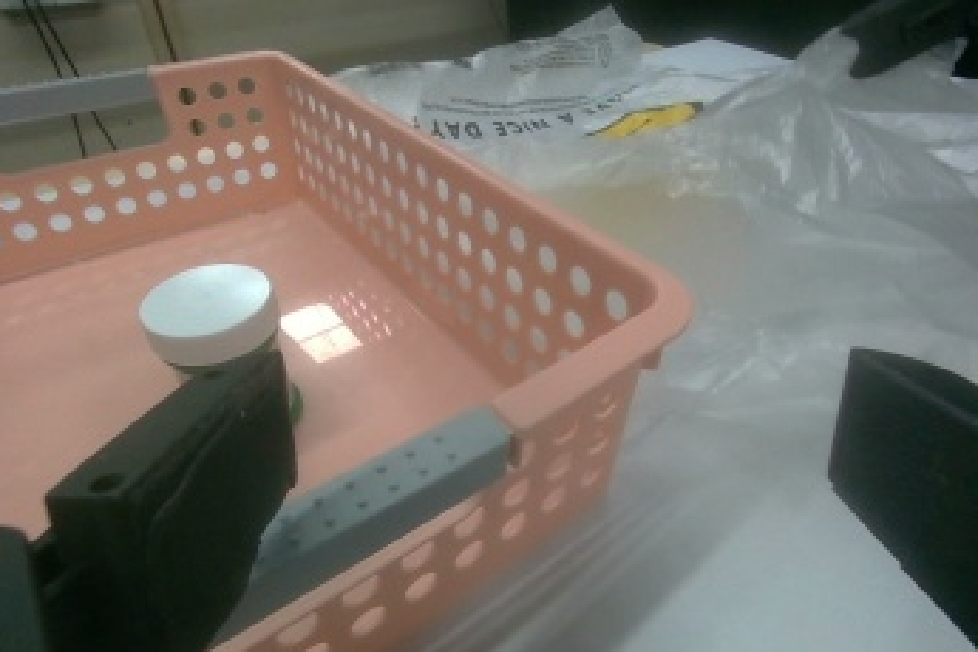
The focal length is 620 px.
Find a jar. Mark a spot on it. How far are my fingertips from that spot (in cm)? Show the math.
Where the fingertips would meet: at (554, 378), depth ≈ 11.4 cm
Jar: at (208, 318), depth ≈ 19.0 cm
Forward = object depth - fingertip depth = 19.0 - 11.4 = 7.6 cm
Right of the fingertips ≈ -10.1 cm
Down from the fingertips ≈ -1.3 cm
Total distance = sqrt(forward^2 + right^2 + down^2) = sqrt(7.6^2 + (-10.1)^2 + (-1.3)^2) = 12.7 cm
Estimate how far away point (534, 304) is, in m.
0.21
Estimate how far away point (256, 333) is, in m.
0.20
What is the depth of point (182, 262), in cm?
31.3
